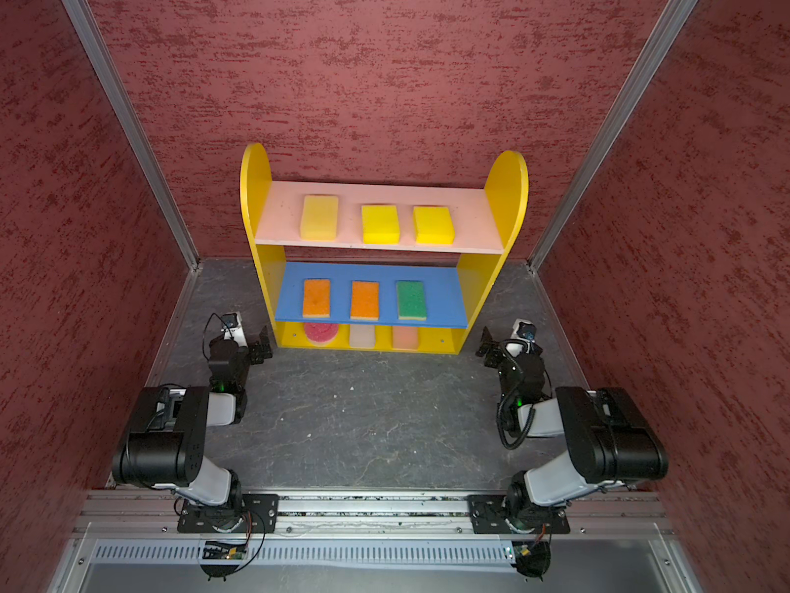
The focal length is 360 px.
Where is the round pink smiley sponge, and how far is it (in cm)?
(318, 332), 99.7 cm
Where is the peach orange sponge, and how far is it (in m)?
(404, 338), 1.000 m
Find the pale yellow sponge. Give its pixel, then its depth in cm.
(318, 223), 69.9 cm
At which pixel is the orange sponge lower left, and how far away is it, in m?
(364, 305), 0.914 m
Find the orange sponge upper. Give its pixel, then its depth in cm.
(316, 293), 94.2 cm
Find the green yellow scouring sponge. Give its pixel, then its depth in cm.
(412, 295), 93.8 cm
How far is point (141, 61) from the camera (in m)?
0.806
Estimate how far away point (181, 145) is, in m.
0.959
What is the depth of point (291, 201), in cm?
77.7
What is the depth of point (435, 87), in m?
0.833
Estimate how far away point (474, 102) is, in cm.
86.4
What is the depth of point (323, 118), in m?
0.890
